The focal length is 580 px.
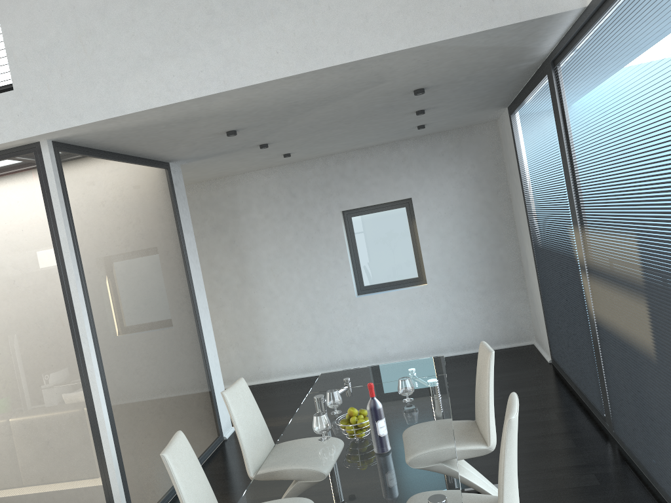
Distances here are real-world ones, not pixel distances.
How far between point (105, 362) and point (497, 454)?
9.23 ft

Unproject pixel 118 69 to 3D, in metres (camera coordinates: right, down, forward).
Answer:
(-1.28, -1.08, 3.45)

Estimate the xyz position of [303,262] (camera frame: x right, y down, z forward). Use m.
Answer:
(-0.41, 0.14, 7.35)

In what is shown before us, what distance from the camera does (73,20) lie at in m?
3.47

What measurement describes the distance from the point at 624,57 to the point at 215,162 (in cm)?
420

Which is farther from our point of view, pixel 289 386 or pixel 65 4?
pixel 289 386

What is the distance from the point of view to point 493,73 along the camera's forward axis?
421 centimetres

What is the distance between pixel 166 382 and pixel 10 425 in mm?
1148

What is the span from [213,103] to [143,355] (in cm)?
202

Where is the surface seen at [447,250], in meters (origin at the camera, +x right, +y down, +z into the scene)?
(1.37, -0.01, 7.06)

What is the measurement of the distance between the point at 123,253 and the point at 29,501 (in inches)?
70.8

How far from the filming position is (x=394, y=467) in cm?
252

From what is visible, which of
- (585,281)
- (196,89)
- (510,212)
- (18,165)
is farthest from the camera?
(510,212)

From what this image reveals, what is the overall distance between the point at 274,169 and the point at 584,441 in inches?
186

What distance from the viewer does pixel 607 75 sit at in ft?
9.80

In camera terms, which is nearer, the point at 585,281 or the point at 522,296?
the point at 585,281

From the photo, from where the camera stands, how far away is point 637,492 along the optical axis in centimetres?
332

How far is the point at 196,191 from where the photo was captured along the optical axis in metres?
7.51

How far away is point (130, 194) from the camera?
4666 millimetres

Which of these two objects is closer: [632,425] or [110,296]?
[632,425]

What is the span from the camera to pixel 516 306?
6.99 meters

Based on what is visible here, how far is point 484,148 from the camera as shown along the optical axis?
6917mm

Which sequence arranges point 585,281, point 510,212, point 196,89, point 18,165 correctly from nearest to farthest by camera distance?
point 196,89 → point 18,165 → point 585,281 → point 510,212
